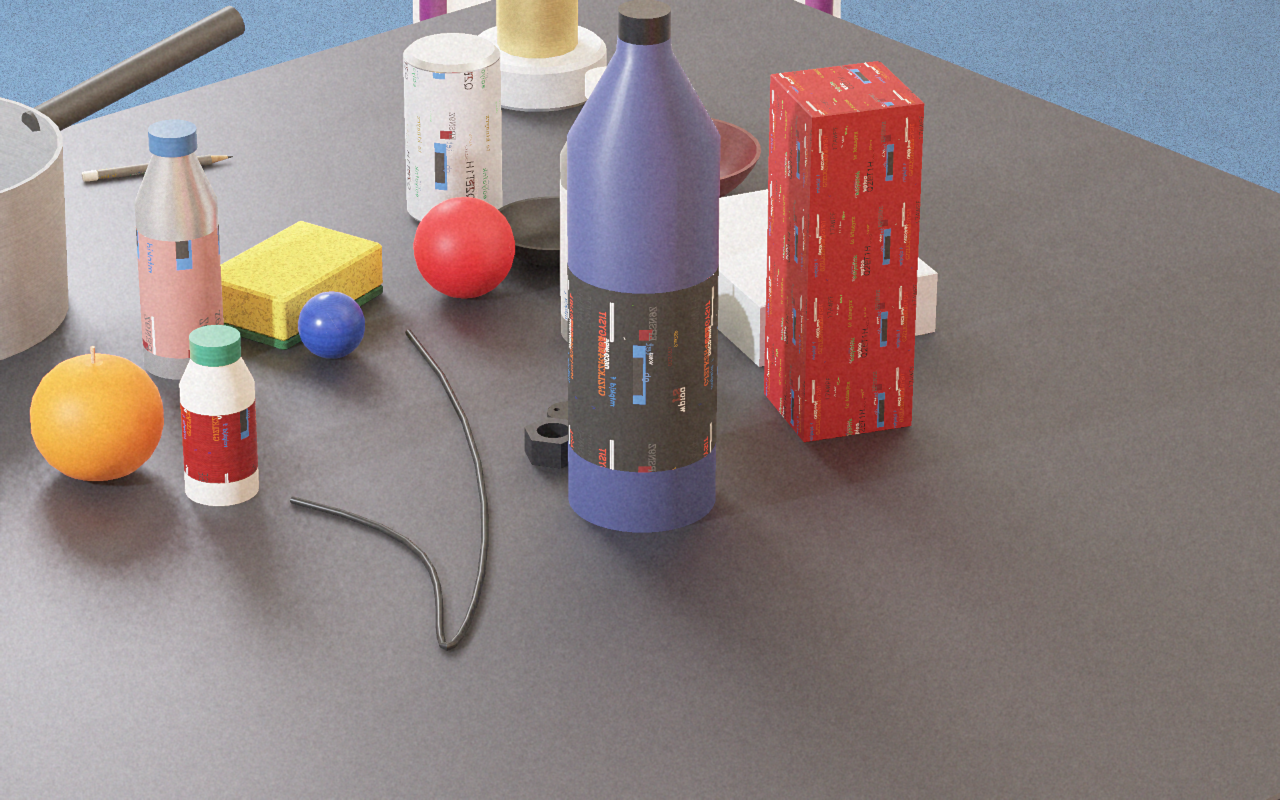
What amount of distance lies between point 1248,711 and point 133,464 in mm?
680

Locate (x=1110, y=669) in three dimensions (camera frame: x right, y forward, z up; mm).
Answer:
(260, 2167, -149)

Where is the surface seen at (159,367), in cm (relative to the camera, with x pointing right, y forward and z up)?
(-30.4, 248.4, 2.1)

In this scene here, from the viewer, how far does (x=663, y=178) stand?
2.205 metres

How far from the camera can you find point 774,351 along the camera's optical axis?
2437 millimetres

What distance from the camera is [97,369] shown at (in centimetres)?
233.1

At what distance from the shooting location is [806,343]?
2378 millimetres

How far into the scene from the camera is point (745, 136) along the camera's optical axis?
9.045 feet

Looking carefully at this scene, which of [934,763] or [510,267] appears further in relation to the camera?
[510,267]

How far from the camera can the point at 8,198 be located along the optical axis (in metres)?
2.465

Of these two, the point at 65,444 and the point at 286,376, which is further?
the point at 286,376

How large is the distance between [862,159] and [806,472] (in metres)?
0.194

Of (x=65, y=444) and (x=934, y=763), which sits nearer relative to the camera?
(x=934, y=763)

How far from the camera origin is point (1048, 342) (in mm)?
2537

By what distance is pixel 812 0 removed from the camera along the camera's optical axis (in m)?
3.805

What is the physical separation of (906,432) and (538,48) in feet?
1.920

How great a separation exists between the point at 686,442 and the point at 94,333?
1.520 feet
